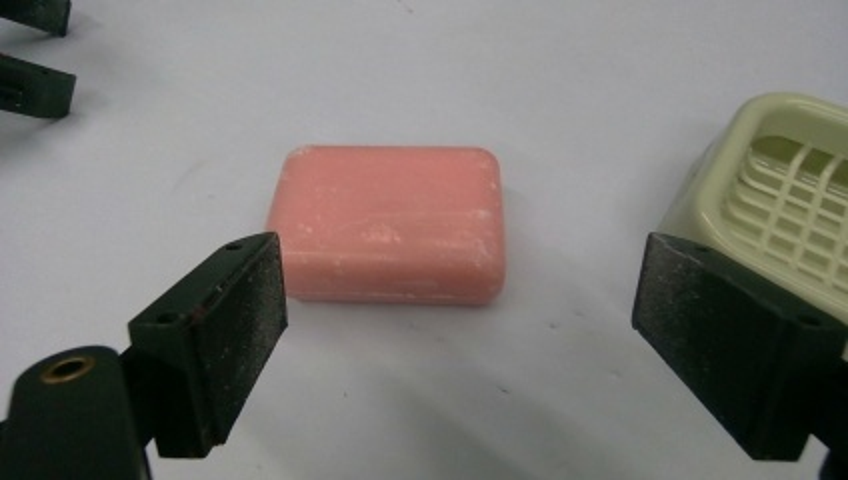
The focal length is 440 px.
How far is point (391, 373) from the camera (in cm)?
13.9
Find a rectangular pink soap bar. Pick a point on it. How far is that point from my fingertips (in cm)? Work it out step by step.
Where the fingertips would meet: pixel (457, 265), depth ≈ 11.2 cm
Rectangular pink soap bar: pixel (387, 215), depth ≈ 13.7 cm
Ahead = object depth − fingertip depth = 13.7 − 11.2 = 2.5 cm
Right of the fingertips ≈ -2.0 cm
Down from the fingertips ≈ -1.4 cm
Distance = √(ahead² + right² + down²) = √(2.5² + (-2.0)² + (-1.4)²) = 3.5 cm
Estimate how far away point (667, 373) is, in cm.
13.6
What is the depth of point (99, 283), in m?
0.161
